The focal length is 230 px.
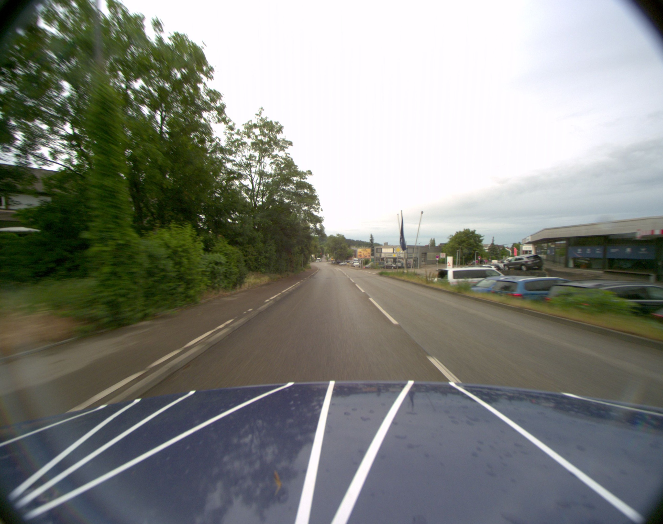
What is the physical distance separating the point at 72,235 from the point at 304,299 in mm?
14274

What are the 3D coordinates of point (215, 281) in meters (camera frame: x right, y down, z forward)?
(-5.19, 0.75, 10.30)

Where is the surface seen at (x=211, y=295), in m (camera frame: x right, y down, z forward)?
(-5.09, 1.29, 9.74)

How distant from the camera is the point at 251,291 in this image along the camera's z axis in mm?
12528

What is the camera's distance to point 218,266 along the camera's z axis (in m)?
10.6

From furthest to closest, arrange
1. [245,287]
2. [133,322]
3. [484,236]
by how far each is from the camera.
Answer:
[484,236] → [245,287] → [133,322]

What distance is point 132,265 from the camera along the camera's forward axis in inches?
207

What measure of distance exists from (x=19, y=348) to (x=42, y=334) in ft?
2.45

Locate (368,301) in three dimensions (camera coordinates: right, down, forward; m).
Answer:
(1.41, 1.45, 9.17)

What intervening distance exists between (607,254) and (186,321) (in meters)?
30.6

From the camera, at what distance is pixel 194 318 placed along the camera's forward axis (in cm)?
679

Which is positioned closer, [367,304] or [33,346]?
[33,346]

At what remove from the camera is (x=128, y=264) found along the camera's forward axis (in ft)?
17.5

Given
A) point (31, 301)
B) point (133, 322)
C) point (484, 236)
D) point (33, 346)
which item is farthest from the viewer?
point (484, 236)

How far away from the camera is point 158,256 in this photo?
21.7 feet

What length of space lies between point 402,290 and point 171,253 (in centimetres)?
1020

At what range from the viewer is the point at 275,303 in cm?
945

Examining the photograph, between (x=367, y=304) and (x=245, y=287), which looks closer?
(x=367, y=304)

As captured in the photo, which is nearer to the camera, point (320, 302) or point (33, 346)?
point (33, 346)

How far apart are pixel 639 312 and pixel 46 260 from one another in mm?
21418

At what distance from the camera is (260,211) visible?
2085cm

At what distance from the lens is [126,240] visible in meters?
5.19

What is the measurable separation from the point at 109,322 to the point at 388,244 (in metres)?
64.5
